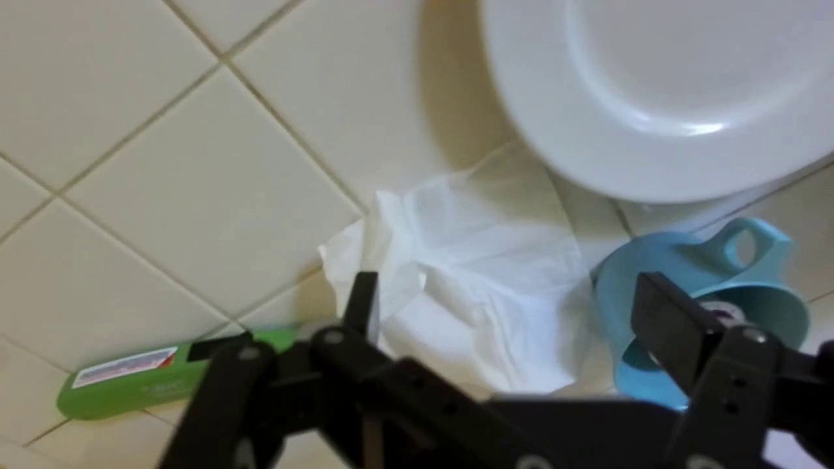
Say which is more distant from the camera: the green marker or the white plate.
The green marker
